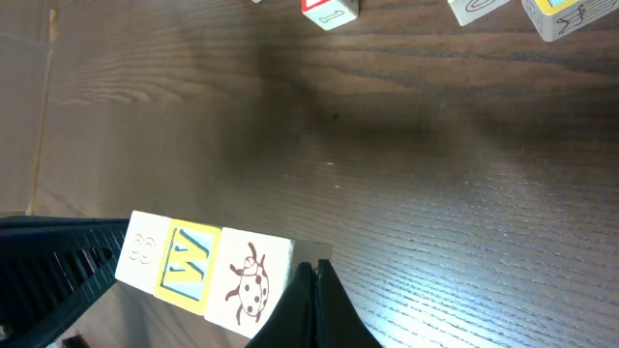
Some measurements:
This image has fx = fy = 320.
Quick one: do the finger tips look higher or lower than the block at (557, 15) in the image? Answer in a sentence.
In the image, the finger tips appear lower than the block at (557, 15).
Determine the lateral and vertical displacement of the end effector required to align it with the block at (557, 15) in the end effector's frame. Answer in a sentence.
Slide 0.108 m to the right and 0.077 m up.
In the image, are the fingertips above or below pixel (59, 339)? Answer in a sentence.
The fingertips appear above pixel (59, 339) in the image.
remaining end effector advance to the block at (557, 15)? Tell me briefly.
0.079 m from the fingertips.
